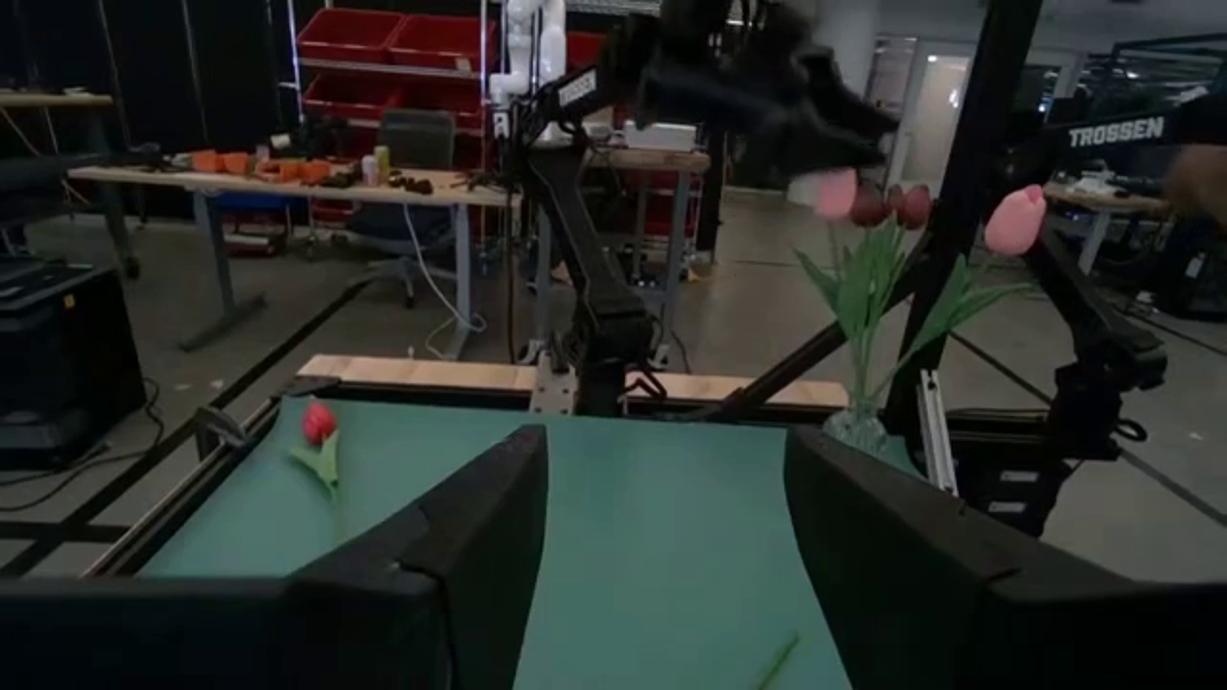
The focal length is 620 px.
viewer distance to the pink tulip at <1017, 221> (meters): 0.450
